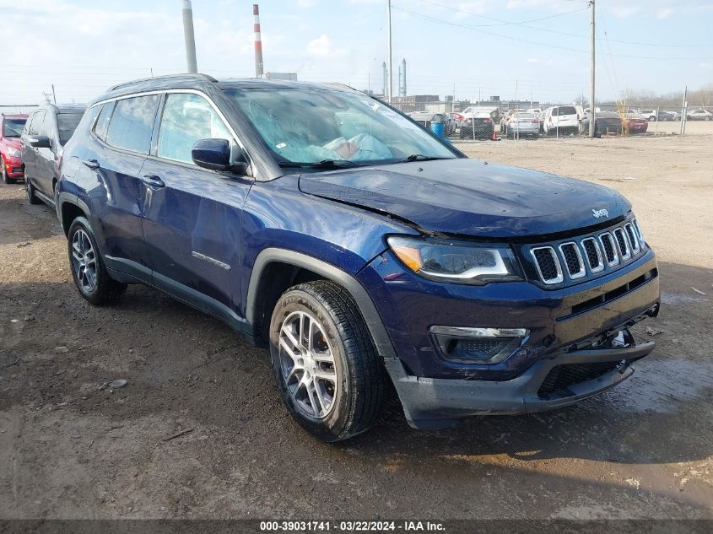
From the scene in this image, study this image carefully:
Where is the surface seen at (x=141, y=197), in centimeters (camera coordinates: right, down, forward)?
(-144, -46, 409)

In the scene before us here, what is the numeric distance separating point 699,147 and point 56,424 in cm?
2493

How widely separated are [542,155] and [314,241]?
18720 millimetres

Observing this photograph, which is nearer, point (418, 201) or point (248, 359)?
point (418, 201)

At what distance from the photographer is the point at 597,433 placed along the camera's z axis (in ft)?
10.3

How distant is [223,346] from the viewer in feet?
14.2

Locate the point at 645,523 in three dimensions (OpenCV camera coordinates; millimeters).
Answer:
(1171, 1038, 2467)

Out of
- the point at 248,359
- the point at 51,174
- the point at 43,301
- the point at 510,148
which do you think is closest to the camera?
the point at 248,359

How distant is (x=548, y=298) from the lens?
2.49 m

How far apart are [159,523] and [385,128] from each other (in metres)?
2.75

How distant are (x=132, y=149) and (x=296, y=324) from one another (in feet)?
7.05

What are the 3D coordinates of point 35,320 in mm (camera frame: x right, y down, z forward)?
(-2584, 435, 4914)

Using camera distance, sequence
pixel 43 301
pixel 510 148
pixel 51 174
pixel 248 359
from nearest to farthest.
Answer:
pixel 248 359, pixel 43 301, pixel 51 174, pixel 510 148

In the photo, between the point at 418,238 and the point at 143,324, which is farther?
the point at 143,324

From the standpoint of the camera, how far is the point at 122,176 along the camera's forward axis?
4332 mm

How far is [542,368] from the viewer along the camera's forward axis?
2.52 meters

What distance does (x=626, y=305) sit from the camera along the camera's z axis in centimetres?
285

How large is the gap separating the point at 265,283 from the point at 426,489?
1306 millimetres

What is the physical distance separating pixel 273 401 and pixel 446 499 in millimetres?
1282

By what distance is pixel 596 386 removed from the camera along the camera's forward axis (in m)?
2.76

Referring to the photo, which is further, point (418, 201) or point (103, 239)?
point (103, 239)

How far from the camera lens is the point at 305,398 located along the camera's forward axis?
3158 millimetres

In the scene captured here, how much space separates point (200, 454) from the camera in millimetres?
3004
